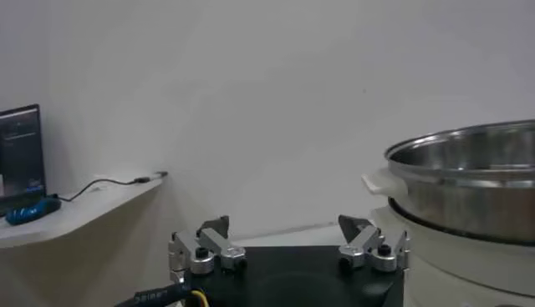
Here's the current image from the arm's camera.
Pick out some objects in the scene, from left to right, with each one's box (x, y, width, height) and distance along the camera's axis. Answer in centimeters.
black laptop: [0, 104, 46, 112]; 73.1 cm
blue computer mouse: [6, 198, 55, 27]; 53.3 cm
stainless steel pot: [363, 120, 172, 124]; 26.3 cm
white electric cooker: [371, 207, 164, 100]; 31.7 cm

